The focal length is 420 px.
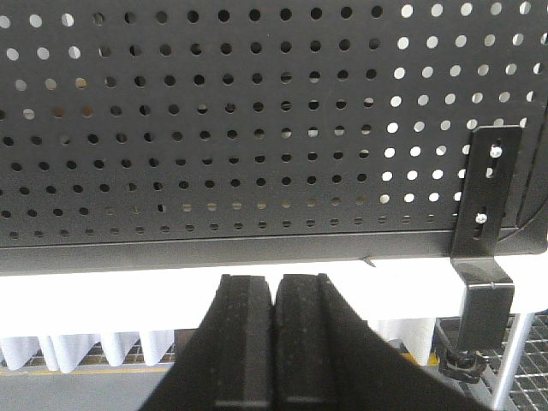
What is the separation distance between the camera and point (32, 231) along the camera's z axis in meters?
0.277

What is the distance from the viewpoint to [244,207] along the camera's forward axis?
0.898 ft

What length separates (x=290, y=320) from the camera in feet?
0.299

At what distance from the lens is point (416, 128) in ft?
0.821

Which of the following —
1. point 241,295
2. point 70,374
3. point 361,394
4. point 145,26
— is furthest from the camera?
point 70,374

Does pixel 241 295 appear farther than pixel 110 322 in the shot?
No

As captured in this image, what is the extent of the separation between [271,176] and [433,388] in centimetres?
20.4

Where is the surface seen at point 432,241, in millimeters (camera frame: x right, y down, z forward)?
(108, 33, 288)

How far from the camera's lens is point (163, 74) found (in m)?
0.236

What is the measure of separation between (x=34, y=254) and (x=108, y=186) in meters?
0.074

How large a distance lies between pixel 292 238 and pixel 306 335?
198 millimetres

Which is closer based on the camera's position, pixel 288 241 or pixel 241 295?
pixel 241 295

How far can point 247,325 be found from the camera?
0.289 ft

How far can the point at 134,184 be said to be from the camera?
26.9 centimetres

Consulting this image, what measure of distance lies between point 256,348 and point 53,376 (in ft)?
4.450

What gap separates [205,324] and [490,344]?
262mm

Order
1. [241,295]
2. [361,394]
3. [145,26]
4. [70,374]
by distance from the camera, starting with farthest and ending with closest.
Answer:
[70,374] > [145,26] > [241,295] > [361,394]

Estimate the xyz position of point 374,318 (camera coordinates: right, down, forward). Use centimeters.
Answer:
(6.6, 8.2, 27.7)

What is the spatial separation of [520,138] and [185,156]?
7.82 inches

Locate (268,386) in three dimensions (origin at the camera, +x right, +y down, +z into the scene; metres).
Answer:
(-0.001, 0.033, 0.072)

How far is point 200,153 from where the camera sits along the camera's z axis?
257 mm

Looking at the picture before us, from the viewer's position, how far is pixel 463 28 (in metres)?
0.227

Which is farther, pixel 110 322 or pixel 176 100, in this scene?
pixel 110 322
